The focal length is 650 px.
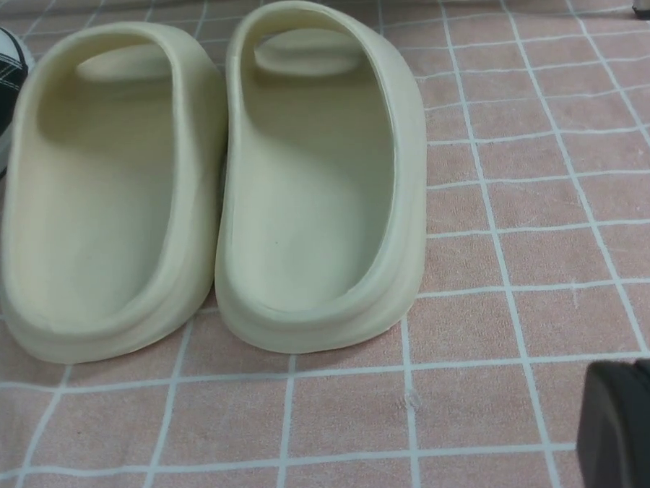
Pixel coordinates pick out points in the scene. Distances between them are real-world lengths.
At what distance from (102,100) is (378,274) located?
212mm

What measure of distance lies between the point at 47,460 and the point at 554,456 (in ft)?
0.645

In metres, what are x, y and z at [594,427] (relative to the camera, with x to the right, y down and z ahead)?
(0.040, 0.027, 0.095)

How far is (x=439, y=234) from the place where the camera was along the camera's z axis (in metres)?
0.332

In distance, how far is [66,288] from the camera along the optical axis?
0.313m

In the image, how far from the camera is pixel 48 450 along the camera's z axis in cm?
27.0

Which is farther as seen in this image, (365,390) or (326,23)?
(326,23)

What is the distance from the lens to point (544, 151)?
373 millimetres

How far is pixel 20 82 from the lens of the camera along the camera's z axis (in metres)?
0.427

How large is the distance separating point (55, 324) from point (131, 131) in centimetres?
14.1

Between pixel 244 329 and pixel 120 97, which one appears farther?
pixel 120 97

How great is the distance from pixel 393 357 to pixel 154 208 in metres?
0.151

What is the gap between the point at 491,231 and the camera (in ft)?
1.082

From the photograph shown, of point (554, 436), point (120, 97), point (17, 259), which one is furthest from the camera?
point (120, 97)

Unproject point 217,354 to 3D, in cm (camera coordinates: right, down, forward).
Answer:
(-4.8, 4.9, 29.4)

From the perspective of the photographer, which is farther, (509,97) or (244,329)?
(509,97)

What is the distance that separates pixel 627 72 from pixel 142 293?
337 millimetres

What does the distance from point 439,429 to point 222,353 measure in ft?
0.335

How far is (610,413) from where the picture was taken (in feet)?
0.297

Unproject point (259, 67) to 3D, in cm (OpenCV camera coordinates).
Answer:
(-4.0, -10.9, 41.1)

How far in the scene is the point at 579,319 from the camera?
0.282 m

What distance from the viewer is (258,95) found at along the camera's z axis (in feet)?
1.264

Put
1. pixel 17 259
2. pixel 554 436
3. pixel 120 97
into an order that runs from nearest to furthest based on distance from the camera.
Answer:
pixel 554 436 < pixel 17 259 < pixel 120 97
